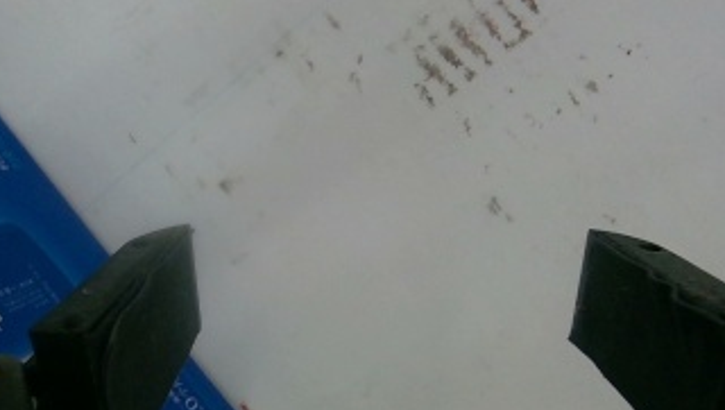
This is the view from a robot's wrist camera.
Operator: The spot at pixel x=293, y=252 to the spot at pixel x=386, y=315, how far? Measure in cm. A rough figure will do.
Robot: Straight line: 6 centimeters.
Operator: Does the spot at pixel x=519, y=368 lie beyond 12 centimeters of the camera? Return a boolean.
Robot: true
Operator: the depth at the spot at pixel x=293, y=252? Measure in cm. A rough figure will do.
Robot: Approximately 27 centimeters.
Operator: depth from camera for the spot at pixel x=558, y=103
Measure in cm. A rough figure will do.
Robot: It's about 25 centimeters away.
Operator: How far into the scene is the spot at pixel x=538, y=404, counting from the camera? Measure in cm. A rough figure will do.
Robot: 28 centimeters.
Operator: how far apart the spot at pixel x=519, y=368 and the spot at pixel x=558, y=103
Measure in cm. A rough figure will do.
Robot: Just about 14 centimeters.
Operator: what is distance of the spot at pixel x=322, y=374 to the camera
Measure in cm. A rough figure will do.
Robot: That's 28 centimeters.
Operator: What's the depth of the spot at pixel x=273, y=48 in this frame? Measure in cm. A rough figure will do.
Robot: The spot at pixel x=273, y=48 sits about 25 centimeters away.
